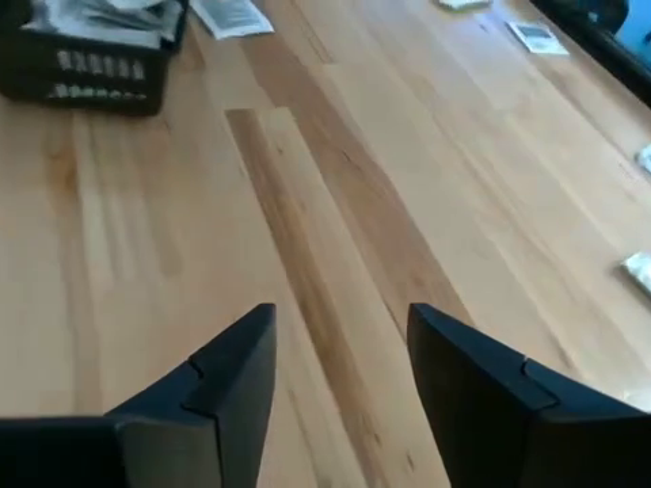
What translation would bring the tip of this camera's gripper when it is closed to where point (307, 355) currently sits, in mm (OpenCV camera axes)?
(-15, 32, 89)

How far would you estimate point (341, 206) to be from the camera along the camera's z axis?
25.6 cm

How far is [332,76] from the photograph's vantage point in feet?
1.090

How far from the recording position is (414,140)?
311 millimetres

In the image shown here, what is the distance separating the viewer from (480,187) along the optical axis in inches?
11.77

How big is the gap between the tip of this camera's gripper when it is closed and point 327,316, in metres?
0.104

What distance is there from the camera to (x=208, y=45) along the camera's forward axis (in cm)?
31.6

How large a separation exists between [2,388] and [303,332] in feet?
0.396

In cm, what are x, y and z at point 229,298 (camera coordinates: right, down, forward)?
(-4.5, 2.6, 20.4)

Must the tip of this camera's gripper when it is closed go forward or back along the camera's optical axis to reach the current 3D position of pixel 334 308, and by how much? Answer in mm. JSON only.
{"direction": "forward", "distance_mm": 106}

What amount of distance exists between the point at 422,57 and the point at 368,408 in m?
0.308

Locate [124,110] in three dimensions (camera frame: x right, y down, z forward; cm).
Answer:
(-11.7, -7.8, 25.0)

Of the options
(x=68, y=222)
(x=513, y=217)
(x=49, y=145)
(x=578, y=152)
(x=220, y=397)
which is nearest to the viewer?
(x=220, y=397)

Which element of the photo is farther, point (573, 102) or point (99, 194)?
point (573, 102)

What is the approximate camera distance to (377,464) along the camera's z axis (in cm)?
17.9

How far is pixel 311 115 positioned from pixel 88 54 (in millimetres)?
138

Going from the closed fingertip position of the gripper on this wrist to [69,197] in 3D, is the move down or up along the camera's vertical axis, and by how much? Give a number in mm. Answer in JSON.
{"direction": "up", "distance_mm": 42}

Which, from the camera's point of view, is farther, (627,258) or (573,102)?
(573,102)

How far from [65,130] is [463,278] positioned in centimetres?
23.6

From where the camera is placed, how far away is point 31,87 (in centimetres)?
22.9

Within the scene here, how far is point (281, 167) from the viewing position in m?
0.263

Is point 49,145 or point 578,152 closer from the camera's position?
point 49,145

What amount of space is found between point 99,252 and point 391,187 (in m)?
0.169

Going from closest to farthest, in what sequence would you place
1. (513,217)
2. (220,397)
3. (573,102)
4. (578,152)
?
1. (220,397)
2. (513,217)
3. (578,152)
4. (573,102)

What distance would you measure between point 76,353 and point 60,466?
161 mm

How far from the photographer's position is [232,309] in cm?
20.1

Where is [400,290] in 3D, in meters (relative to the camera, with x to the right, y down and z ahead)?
(0.039, 0.025, 0.233)
